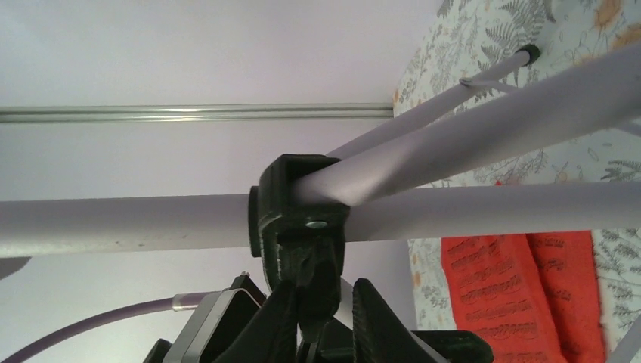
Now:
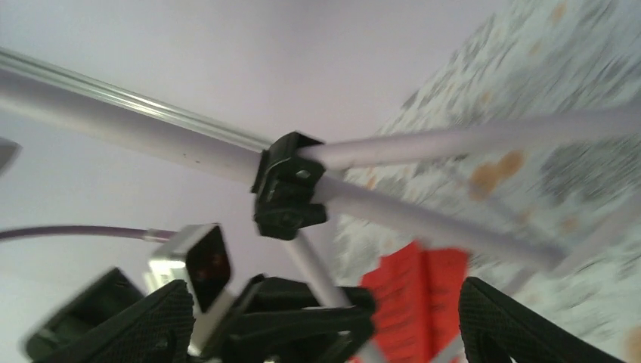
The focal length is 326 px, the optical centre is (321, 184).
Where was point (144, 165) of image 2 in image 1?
[191, 175]
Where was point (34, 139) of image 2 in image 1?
[90, 184]
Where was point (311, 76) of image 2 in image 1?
[318, 19]
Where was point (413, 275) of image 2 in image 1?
hidden
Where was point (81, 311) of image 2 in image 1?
moved
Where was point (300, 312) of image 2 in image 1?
out of view
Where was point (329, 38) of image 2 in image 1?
out of view
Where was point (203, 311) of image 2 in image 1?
out of view
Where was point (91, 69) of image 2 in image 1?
[108, 99]
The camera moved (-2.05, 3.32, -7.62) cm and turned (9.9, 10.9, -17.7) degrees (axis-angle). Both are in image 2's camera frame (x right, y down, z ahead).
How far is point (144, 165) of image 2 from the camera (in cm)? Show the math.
In image 1: (191, 175)
Lens distortion: small
With the camera's turn undone = (191, 175) rotated by (-9.9, -10.9, 17.7) degrees = (114, 179)
Disparity in x = 114 - 144 = -30 px
Pixels from centre = 114 - 321 = -207 px
Depth = (focal length * move right - pixels from centre * move ahead) / disparity = (326 * (-2.05) - (-207) * (-7.62)) / (-30) = (-668.3 - 1577.34) / (-30) = -2245.64 / (-30) = 74.9 cm
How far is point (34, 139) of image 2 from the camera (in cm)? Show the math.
In image 1: (90, 184)
Lens distortion: small
With the camera's turn undone = (90, 184) rotated by (-9.9, -10.9, 17.7) degrees = (-12, 151)
Disparity in x = -12 - 34 = -46 px
Pixels from centre = -12 - 321 = -333 px
Depth = (focal length * move right - pixels from centre * move ahead) / disparity = (326 * (-2.05) - (-333) * (-7.62)) / (-46) = (-668.3 - 2537.46) / (-46) = -3205.76 / (-46) = 69.7 cm
